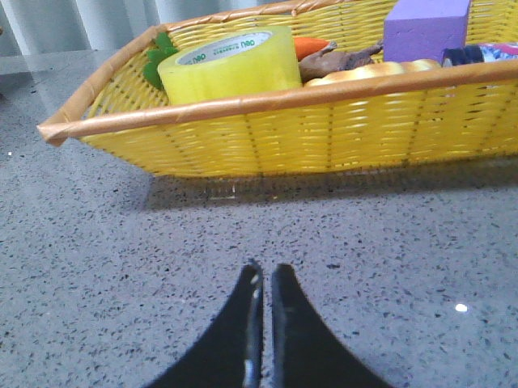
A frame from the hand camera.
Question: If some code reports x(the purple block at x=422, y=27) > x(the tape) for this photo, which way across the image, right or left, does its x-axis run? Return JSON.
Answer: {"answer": "right"}

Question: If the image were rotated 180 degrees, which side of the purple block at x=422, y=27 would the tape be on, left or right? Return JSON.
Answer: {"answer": "right"}

